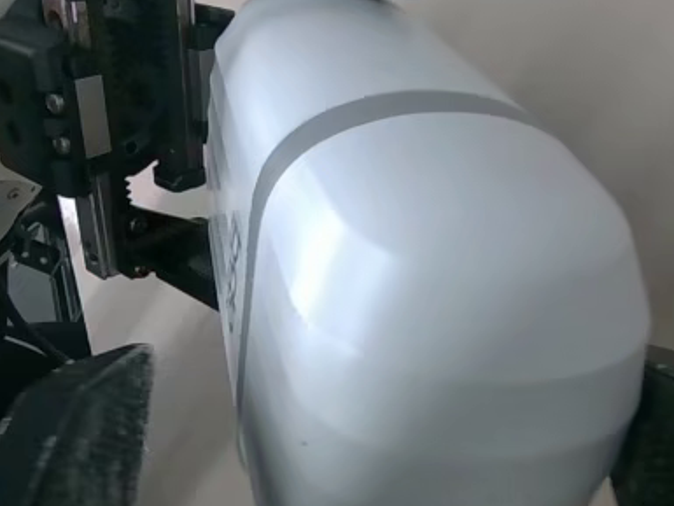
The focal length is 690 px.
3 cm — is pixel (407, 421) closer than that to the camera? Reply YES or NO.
NO.
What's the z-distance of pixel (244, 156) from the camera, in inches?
Looks like 4.1 in.
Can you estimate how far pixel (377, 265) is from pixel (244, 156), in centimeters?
Around 4.2 cm.
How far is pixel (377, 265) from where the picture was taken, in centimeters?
I'd say 6.9 cm.
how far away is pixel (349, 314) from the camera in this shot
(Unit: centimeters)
I'd estimate 7.0 cm.
